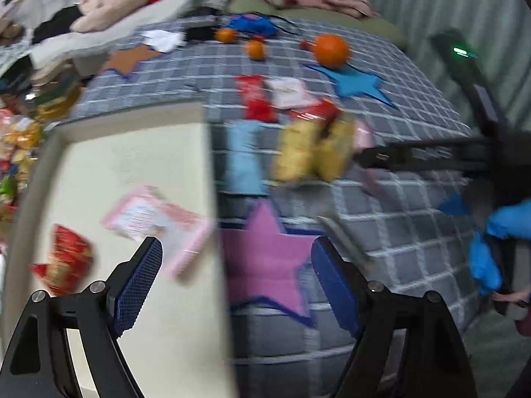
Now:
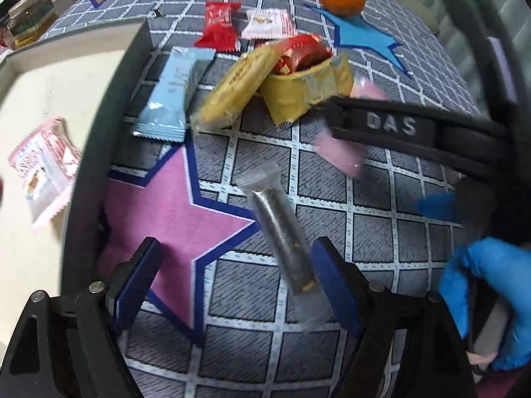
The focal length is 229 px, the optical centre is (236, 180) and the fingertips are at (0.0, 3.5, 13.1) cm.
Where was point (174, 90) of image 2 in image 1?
[247, 157]
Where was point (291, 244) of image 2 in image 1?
[354, 246]
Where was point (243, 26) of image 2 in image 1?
[270, 96]
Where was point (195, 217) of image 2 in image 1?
[287, 243]
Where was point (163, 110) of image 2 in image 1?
[246, 173]
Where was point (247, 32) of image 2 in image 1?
[277, 102]
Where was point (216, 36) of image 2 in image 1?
[259, 109]
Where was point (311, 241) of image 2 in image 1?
[362, 242]
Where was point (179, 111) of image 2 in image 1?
[258, 172]
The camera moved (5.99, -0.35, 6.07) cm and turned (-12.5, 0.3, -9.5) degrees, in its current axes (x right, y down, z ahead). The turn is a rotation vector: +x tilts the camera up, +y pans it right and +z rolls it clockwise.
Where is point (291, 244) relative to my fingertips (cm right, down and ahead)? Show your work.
In image 1: (354, 246)
Lens distortion: too large to triangulate
Depth: about 11.4 cm
Right of the camera: about 2.9 cm
Down from the camera: about 3.4 cm
From the fingertips = (right, down, depth) - fingertips = (2.9, 3.4, 11.4) - (0.0, 3.5, 13.1) = (2.9, -0.1, -1.7) cm
Is that point where the fingertips would close? maybe
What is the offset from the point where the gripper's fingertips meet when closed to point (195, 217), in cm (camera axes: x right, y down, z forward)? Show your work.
In image 1: (287, 243)
Lens distortion: small
Without the rotation = (287, 243) rotated by (12.5, -0.3, 9.5) degrees = (277, 199)
Parallax in x = 277 - 195 = 82 px
Pixels from centre = 277 - 236 = 41 px
Depth = (focal length * move right - pixels from centre * move ahead) / parallax = (229 * 5.99 - 41 * 6.07) / 82 = (1371.71 - 248.87) / 82 = 1122.84 / 82 = 13.7 cm
Right of the camera = (x - centre x) * depth / focal length = (195 - 236) * 13.7 / 229 = -2.5 cm
Down from the camera = (y - centre y) * depth / focal length = (217 - 180) * 13.7 / 229 = 2.2 cm
From the fingertips = (right, down, depth) - fingertips = (-2.5, 2.2, 13.7) - (0.0, 3.5, 13.1) = (-2.5, -1.3, 0.6) cm
Is that point where the fingertips would close? maybe
